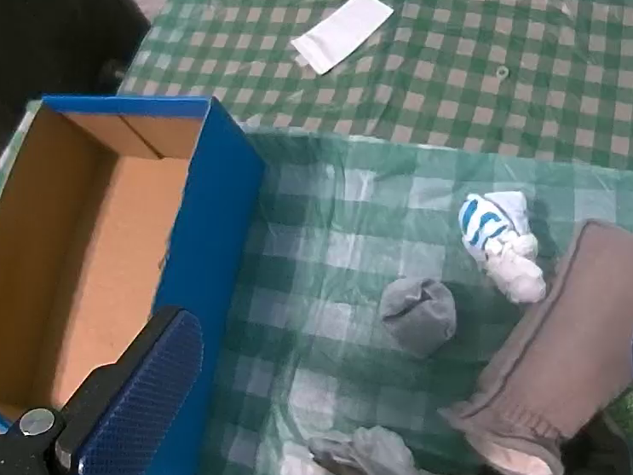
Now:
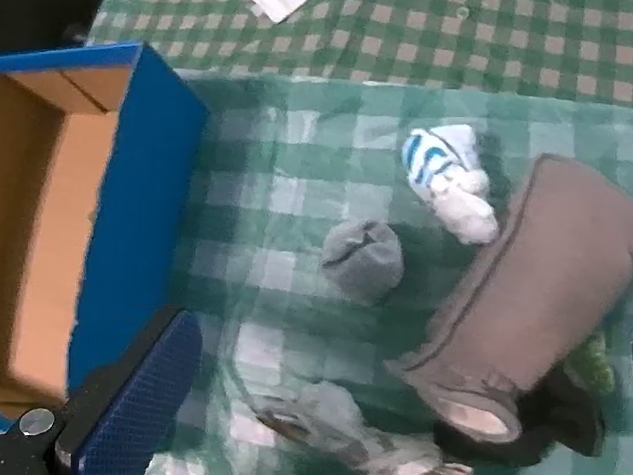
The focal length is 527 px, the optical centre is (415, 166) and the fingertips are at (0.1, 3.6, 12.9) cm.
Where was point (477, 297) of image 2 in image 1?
[526, 351]
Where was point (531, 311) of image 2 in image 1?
[574, 364]
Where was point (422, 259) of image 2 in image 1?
[473, 315]
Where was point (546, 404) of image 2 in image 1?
[586, 450]
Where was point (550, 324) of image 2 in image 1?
[591, 376]
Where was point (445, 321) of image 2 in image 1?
[497, 374]
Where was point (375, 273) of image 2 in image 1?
[431, 328]
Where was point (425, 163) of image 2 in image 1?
[480, 227]
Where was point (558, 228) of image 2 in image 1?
[599, 288]
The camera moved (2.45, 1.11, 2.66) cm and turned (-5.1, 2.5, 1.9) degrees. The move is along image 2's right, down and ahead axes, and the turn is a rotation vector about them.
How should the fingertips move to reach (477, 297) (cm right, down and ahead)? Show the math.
Match in image 1: (526, 351)
Lens distortion: too large to triangulate
Depth ≈ 31.5 cm
Right of the camera ≈ 3.8 cm
Down from the camera ≈ 8.0 cm
From the fingertips = (right, down, depth) - fingertips = (3.8, 8.0, 31.5) - (0.1, 3.6, 12.9) = (3.7, 4.4, 18.6) cm
Between the fingers? no
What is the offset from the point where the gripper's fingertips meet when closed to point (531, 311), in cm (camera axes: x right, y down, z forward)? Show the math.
Match in image 1: (574, 364)
Lens distortion: too large to triangulate
Depth ≈ 29.2 cm
Right of the camera ≈ 6.7 cm
Down from the camera ≈ 8.4 cm
From the fingertips = (right, down, depth) - fingertips = (6.7, 8.4, 29.2) - (0.1, 3.6, 12.9) = (6.6, 4.8, 16.3) cm
Between the fingers? no
